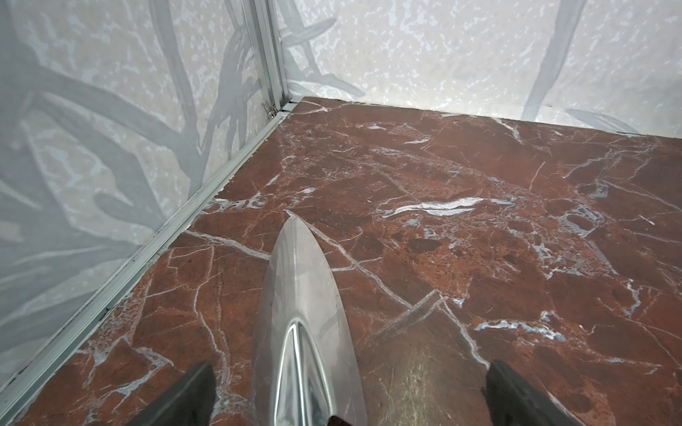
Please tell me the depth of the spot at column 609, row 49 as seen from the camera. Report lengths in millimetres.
321 mm
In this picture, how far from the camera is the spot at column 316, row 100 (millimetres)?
426 mm
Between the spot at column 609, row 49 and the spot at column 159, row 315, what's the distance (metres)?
0.530 m
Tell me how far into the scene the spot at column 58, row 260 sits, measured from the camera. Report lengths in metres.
0.238 m
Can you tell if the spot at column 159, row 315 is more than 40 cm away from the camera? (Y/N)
N
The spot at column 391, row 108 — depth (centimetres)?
39.9 cm
